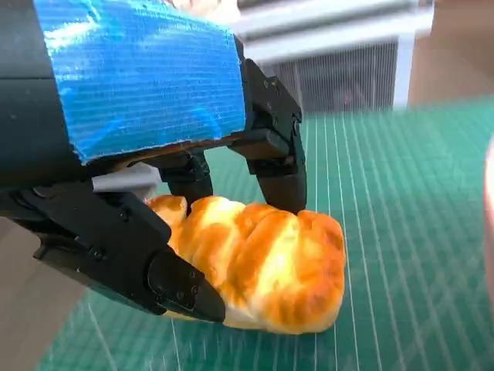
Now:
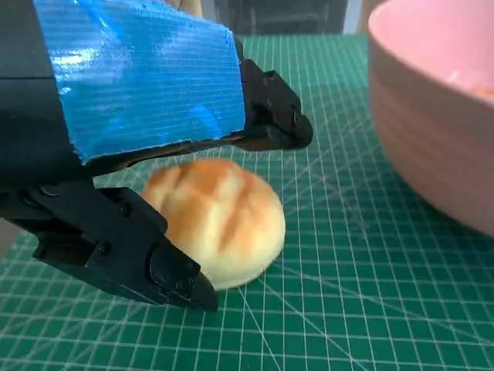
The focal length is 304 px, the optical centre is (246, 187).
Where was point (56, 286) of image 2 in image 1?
out of view
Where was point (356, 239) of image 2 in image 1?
out of view
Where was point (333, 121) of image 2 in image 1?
[412, 274]
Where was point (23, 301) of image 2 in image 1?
out of view
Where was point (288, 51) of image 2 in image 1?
[334, 142]
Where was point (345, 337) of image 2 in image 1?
out of view
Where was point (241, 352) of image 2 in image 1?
out of view
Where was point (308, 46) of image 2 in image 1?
[360, 132]
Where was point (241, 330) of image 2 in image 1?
out of view
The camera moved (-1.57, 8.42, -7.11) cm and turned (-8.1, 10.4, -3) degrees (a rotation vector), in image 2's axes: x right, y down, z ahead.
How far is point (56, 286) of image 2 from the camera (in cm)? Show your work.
Match in image 1: out of view, so can't triangulate
Depth ≈ 16.1 cm
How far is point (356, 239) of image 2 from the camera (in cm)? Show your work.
Match in image 1: out of view, so can't triangulate
Depth ≈ 17.4 cm
